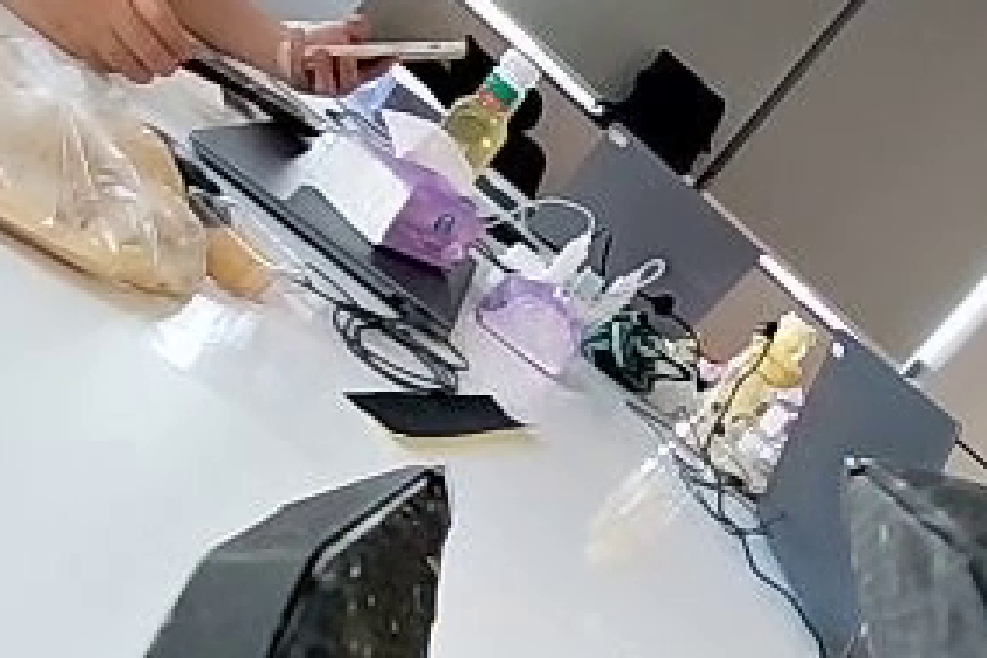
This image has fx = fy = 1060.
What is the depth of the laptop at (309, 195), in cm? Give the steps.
Actual size ≈ 23.9 cm
Opposite edges: (216, 126), (460, 307)
Size in pixels = sqrt((460 - 216)^2 + (307 - 126)^2) = 304 px
Distance = focal length * actual size / size in pixels = 1060 * 23.9 / 304 = 83.3 cm
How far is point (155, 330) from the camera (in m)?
0.517
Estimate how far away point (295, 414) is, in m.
0.551
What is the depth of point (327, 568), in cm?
7.3
